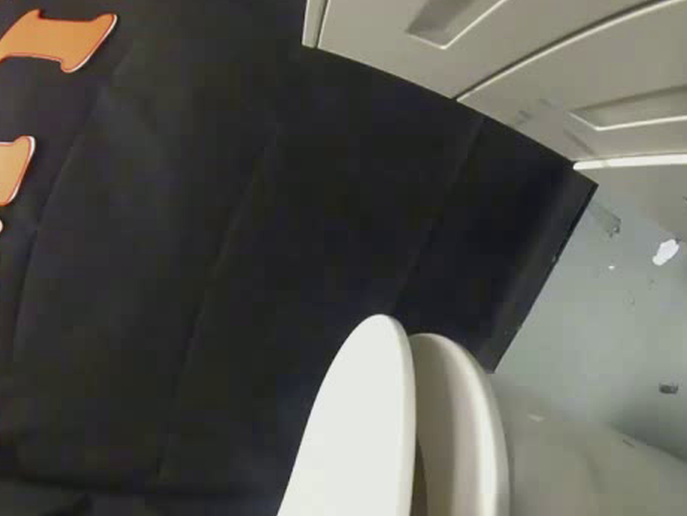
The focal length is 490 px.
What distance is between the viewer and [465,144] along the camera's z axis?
104.6 centimetres

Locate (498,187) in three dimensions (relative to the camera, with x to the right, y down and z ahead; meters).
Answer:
(0.344, -0.199, 1.092)

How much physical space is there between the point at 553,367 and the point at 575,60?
72.0 cm

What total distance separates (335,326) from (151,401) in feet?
1.632

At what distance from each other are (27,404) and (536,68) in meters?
1.281

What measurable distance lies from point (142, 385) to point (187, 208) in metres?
0.482

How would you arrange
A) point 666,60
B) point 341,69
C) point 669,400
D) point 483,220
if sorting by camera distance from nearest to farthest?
point 666,60 < point 669,400 < point 341,69 < point 483,220

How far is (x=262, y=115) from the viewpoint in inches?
37.25

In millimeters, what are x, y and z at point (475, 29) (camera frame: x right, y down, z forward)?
(67, -163, 258)

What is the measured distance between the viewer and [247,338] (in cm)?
108.9

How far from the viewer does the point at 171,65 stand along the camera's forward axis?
0.873 meters

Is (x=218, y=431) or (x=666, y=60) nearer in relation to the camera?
(x=666, y=60)

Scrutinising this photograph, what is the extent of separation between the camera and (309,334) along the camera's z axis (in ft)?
3.667

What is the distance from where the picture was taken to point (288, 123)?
0.963 meters

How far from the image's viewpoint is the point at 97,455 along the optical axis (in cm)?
110.2

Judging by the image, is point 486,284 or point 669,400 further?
point 486,284

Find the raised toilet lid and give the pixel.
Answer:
(338,497)

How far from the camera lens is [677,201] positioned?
0.343 metres
